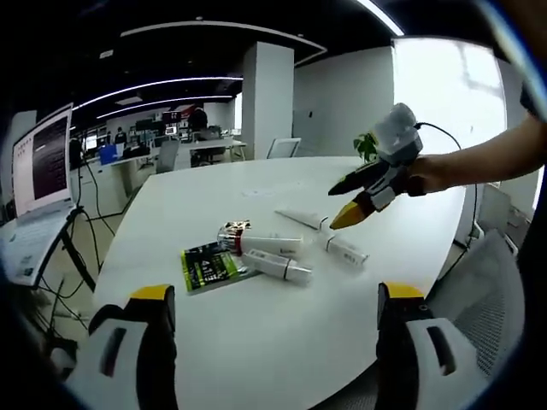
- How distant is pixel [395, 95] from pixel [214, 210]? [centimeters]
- 284.6 cm.
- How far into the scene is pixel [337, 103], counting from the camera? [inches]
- 109.0 in.
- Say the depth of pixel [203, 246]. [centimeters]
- 35.3 cm.
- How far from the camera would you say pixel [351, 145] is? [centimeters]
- 276.9 cm.
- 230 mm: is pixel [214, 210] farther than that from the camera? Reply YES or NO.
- YES.
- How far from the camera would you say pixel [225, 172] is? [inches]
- 35.8 in.
